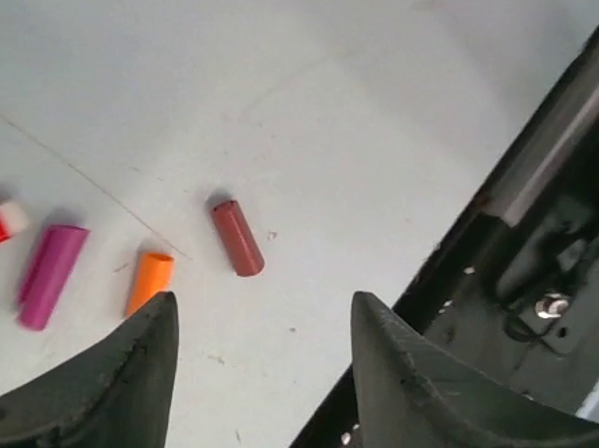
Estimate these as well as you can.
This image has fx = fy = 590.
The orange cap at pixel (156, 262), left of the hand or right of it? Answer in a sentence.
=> With the gripper as reference, the orange cap at pixel (156, 262) sits to the left.
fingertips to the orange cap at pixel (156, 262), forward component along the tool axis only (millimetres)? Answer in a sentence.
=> Only counting the approach direction, the orange cap at pixel (156, 262) is forward of the fingertip plane by 55mm.
